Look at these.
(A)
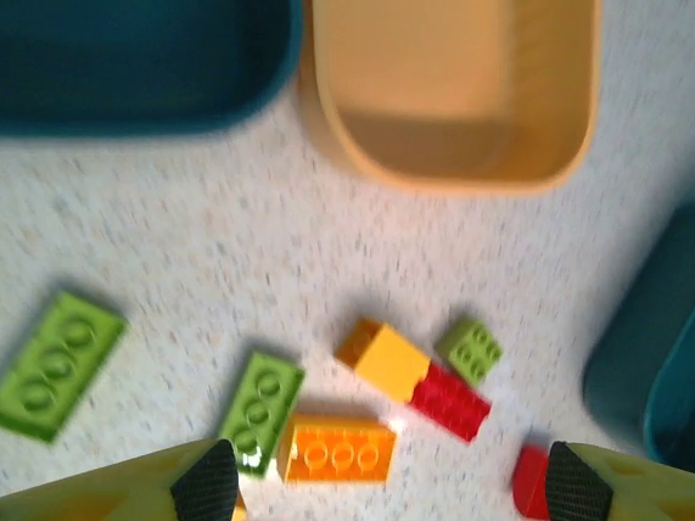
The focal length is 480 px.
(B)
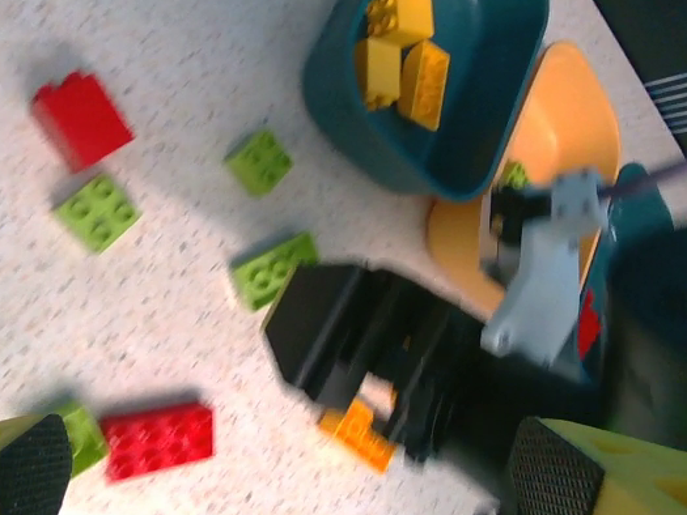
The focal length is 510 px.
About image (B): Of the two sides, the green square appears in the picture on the left.
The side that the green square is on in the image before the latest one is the right.
